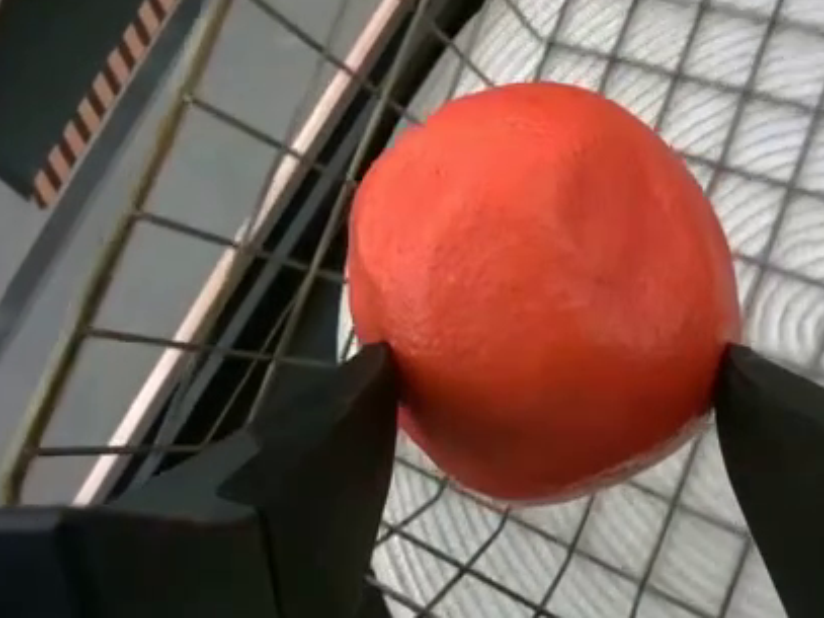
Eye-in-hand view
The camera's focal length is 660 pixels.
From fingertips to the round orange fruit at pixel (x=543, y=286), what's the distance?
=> 0.025 meters.
